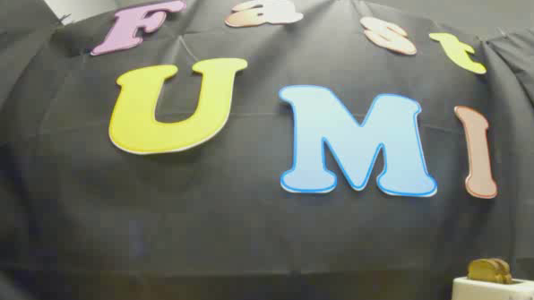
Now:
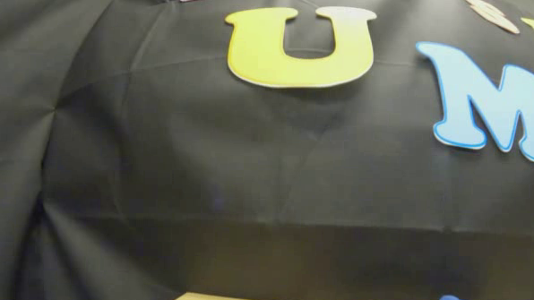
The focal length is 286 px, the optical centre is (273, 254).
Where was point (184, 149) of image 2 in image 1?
[73, 210]
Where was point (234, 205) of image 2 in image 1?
[111, 259]
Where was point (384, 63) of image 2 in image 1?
[247, 115]
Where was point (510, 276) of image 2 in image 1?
out of view
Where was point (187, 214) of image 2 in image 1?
[78, 266]
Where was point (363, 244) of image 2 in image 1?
[217, 289]
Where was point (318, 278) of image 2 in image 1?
out of view
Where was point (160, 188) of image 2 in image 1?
[57, 244]
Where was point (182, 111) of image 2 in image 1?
[73, 176]
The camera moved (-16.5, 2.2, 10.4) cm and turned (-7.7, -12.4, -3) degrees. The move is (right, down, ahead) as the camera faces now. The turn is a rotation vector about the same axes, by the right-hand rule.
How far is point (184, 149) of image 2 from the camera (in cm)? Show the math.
Same point in image 1: (73, 210)
Lens distortion: too large to triangulate
Depth: about 54.9 cm
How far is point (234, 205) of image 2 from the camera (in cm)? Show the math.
Same point in image 1: (111, 259)
Lens distortion: too large to triangulate
Depth: about 56.5 cm
